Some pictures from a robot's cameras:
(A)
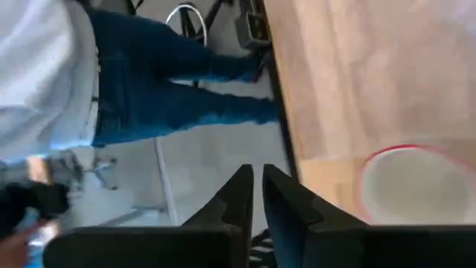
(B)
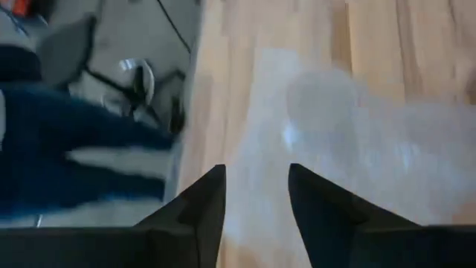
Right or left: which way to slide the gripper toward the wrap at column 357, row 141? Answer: right
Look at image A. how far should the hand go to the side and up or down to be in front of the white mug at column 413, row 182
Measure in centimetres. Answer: right by 19.0 cm / down by 9.0 cm
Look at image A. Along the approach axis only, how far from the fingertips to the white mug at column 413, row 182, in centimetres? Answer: 13.9 cm
